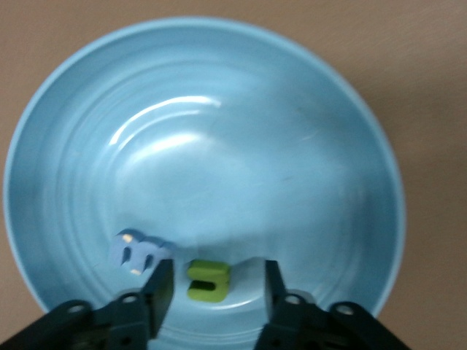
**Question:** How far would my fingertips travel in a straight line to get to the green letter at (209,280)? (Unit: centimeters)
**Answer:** 0.9

